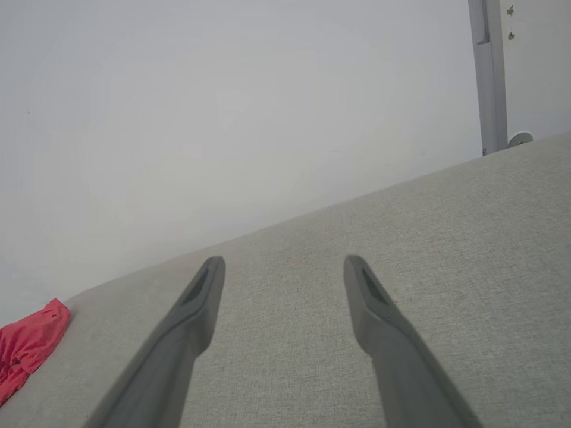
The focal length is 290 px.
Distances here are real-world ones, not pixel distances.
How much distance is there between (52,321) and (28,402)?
0.432 ft

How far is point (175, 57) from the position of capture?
0.510 metres

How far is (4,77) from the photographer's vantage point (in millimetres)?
542

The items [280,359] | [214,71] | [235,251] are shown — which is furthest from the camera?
[214,71]

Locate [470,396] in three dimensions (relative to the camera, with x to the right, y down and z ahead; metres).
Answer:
(0.120, 0.119, 0.189)

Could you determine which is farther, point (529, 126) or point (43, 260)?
point (43, 260)

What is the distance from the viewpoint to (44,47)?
0.512 m

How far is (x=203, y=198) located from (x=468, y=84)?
543 mm

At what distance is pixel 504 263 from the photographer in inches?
9.79

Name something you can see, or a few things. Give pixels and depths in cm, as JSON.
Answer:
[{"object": "garment", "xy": [10, 357], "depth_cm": 44.2}]

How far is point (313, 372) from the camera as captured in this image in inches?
9.68

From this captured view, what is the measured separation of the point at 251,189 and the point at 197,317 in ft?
1.783

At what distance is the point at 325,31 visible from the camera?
47.9 cm

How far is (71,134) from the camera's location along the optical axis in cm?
58.9

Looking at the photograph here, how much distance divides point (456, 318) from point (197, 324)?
21.9 cm

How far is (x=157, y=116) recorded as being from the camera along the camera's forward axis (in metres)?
0.561

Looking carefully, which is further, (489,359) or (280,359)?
(280,359)

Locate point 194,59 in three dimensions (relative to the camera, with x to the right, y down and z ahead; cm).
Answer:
(-15.9, -27.3, 51.0)
